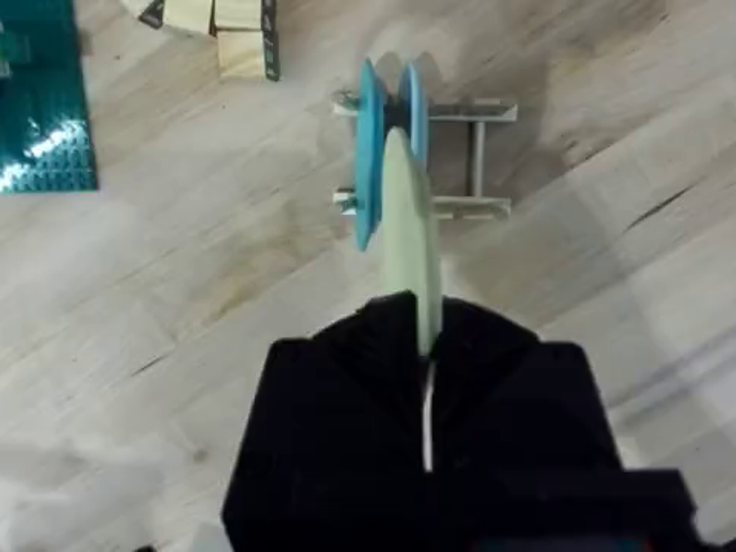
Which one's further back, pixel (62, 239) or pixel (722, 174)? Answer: pixel (62, 239)
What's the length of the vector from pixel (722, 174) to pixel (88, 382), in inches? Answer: 20.0
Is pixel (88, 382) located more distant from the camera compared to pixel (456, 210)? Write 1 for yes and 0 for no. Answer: 1
